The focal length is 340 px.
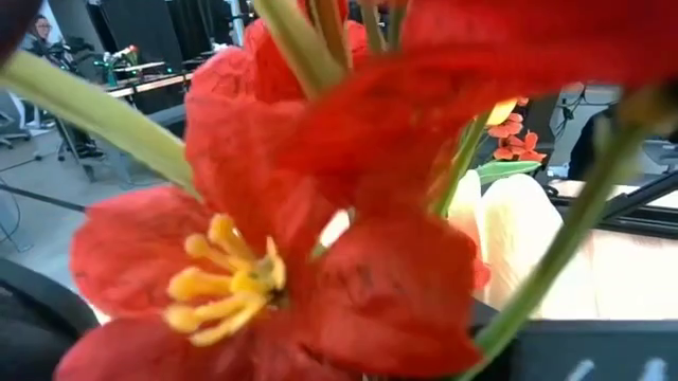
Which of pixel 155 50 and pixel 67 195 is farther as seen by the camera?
pixel 155 50

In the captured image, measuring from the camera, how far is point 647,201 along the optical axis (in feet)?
1.769

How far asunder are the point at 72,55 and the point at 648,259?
13.691ft

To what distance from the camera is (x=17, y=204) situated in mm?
3017

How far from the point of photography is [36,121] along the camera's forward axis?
3.956m

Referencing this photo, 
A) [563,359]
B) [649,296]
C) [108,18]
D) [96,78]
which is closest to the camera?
[563,359]

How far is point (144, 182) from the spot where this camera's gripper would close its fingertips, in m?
3.528

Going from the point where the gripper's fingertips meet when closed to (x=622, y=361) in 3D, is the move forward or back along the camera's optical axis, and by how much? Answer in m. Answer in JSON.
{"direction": "back", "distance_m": 0.073}

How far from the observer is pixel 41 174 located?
365.0cm

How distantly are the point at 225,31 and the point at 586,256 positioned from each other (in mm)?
4781

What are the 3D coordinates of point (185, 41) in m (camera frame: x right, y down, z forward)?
(-1.737, -1.703, 3.809)

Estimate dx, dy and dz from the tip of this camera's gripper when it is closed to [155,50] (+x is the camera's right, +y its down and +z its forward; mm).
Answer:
(-1954, -1521, 3443)

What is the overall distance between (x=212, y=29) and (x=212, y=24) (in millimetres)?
51

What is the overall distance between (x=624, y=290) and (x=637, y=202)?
0.171 meters

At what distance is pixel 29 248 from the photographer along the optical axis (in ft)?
7.759

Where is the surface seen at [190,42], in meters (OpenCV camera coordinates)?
(-1.712, -1.714, 3.861)

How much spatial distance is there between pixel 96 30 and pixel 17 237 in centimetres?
213.7

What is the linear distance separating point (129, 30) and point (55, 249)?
2.373 metres

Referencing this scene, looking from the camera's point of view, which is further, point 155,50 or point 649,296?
point 155,50

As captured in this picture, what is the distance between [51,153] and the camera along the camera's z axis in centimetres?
388.5

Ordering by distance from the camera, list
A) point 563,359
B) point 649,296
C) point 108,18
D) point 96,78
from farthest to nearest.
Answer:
1. point 108,18
2. point 96,78
3. point 649,296
4. point 563,359

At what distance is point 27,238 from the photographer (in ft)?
8.159

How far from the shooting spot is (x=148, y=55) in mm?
3509

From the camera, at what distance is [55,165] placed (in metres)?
3.803

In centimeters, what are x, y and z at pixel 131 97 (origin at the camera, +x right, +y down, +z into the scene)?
(-186.0, -85.4, 302.3)

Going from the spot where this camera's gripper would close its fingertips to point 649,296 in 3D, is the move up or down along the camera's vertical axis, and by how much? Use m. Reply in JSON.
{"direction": "down", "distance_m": 0.117}
